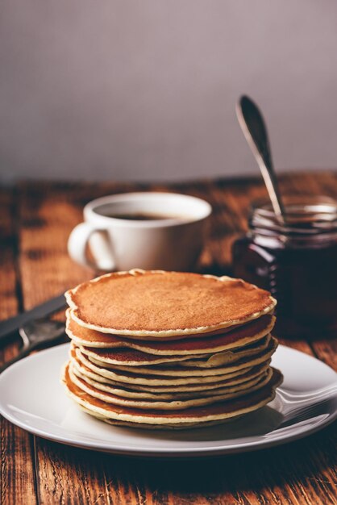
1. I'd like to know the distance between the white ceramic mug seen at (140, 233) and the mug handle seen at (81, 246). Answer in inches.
~2.1 inches
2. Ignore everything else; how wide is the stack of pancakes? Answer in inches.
~4.9 inches
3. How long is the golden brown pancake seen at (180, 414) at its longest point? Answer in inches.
~4.8 inches
